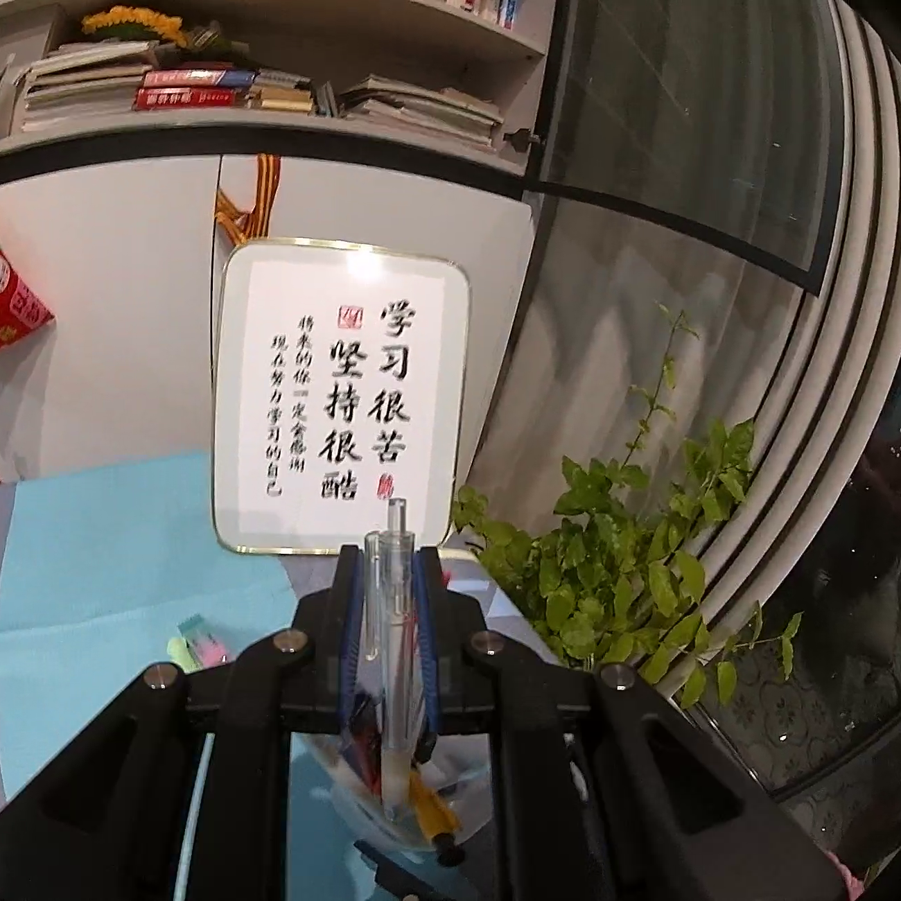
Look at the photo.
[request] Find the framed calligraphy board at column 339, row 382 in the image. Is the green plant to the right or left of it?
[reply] right
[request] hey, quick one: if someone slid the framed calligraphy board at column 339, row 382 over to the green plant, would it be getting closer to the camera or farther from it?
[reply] farther
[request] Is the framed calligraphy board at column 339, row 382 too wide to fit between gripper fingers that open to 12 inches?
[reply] no
